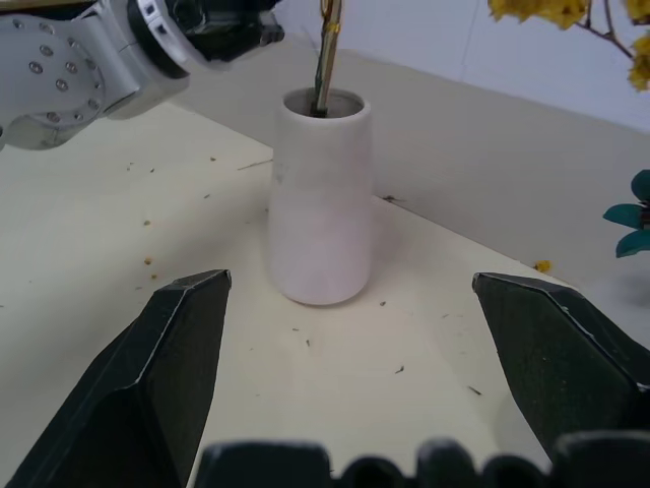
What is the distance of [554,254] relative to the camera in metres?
0.363

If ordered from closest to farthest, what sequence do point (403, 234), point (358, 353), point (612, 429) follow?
point (612, 429)
point (358, 353)
point (403, 234)

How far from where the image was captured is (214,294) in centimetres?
9.1

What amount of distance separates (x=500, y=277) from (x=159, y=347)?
0.244 ft

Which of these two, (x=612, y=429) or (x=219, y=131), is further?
(x=219, y=131)

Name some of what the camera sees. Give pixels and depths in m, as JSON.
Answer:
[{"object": "tall vase", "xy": [320, 197], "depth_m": 0.244}]

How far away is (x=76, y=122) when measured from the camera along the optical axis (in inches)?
7.97

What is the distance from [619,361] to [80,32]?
0.244m

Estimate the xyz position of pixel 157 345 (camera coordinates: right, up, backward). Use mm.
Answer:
(-26, -16, -63)

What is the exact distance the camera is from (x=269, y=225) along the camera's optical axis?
284mm

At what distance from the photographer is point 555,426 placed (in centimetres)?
7.2

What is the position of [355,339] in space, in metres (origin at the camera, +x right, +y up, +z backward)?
(0.025, -0.068, -0.283)

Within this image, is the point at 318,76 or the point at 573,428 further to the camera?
the point at 318,76

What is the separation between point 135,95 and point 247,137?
0.966 ft

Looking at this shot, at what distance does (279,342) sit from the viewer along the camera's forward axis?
0.910 feet

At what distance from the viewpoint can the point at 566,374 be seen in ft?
0.229

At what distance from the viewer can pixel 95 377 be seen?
0.059 m
